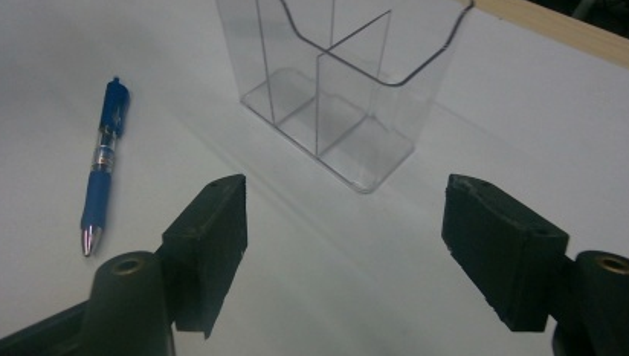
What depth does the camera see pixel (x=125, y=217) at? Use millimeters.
199
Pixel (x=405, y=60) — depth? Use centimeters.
18.2
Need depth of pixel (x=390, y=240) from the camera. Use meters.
0.191
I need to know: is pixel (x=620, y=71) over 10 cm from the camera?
Yep.
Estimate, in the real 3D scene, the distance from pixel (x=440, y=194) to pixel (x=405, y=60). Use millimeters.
85
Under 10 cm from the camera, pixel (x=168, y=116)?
Nope.
